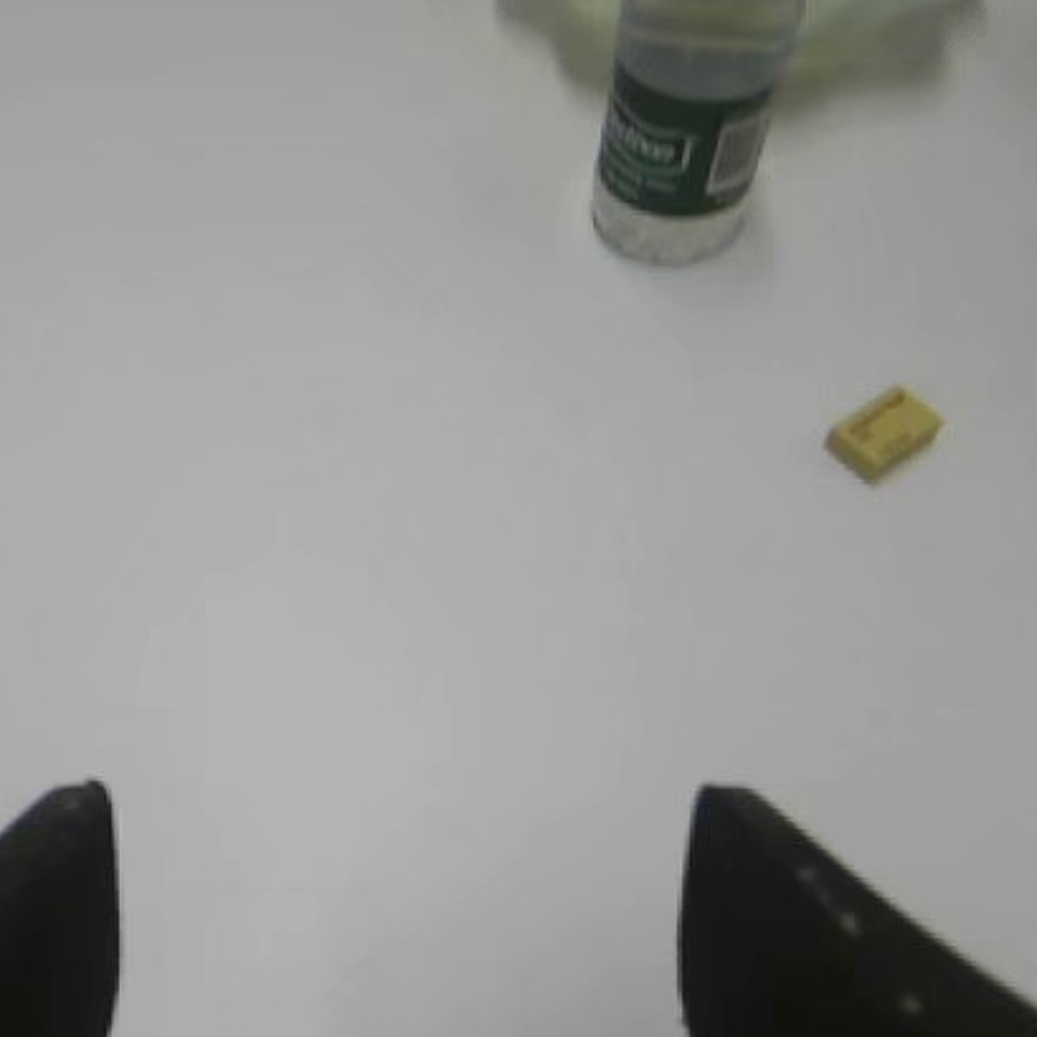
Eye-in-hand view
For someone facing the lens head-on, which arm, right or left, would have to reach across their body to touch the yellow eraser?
right
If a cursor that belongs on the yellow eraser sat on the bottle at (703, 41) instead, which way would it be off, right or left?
left
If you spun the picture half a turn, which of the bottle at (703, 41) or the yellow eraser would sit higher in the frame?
the yellow eraser
